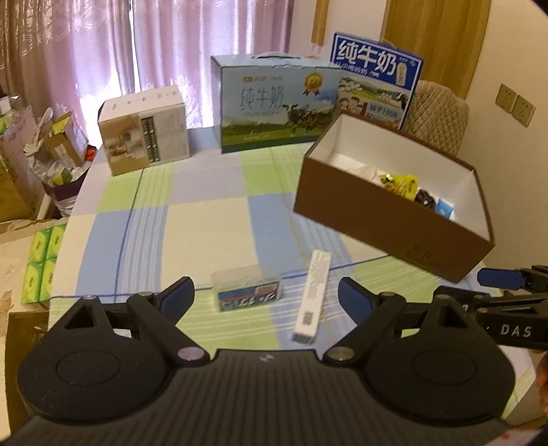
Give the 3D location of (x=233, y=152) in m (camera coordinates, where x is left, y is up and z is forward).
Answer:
(0.076, 0.152, 0.568)

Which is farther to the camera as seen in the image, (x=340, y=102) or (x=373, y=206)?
(x=340, y=102)

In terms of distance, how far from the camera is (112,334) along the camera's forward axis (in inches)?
2.36

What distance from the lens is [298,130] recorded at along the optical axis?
0.59 meters

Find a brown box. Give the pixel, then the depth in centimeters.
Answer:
[383,219], 36.5 centimeters

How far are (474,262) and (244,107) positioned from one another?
524 mm

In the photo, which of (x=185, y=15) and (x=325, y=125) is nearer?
(x=325, y=125)

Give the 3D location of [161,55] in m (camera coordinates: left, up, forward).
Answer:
(0.575, 0.887, 1.097)

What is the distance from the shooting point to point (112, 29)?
0.86m

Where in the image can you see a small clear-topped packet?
(247,292)

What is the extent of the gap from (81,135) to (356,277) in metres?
1.15

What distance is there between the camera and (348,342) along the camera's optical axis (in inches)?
2.59

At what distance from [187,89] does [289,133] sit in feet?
3.39

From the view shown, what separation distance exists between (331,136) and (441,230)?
29.8cm

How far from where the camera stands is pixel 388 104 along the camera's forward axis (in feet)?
1.82

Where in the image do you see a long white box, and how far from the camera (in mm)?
[313,296], 305 mm

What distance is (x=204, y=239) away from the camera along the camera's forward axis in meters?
0.40

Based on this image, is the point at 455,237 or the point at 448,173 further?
the point at 448,173

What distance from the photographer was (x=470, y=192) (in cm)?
42.2

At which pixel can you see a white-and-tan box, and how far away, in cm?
(144,130), 44.3 cm

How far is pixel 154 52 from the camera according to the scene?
3.512ft
